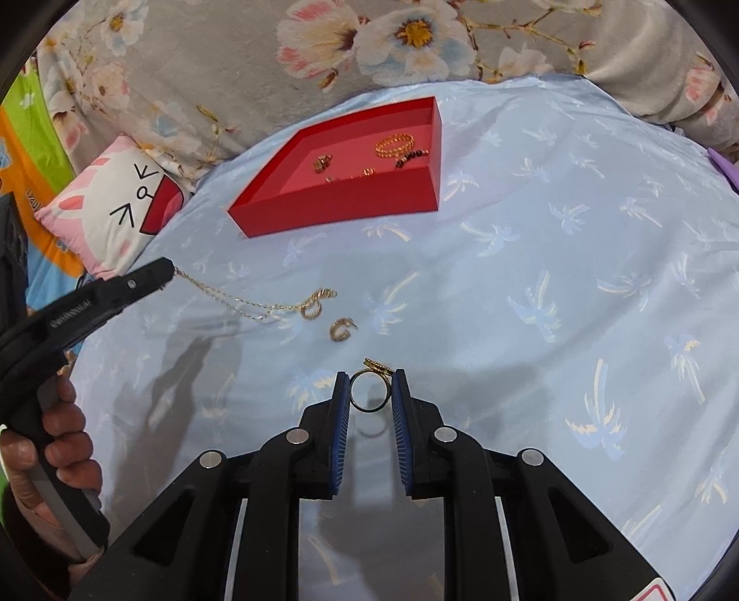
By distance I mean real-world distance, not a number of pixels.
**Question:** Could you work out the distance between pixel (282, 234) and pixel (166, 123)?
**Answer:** Around 58 centimeters.

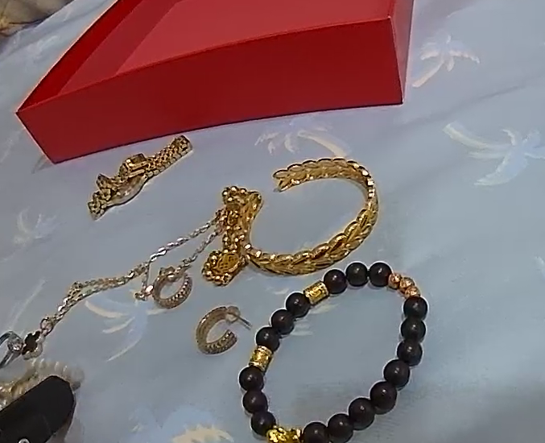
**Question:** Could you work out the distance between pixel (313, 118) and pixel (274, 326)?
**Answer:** Around 13 centimeters.

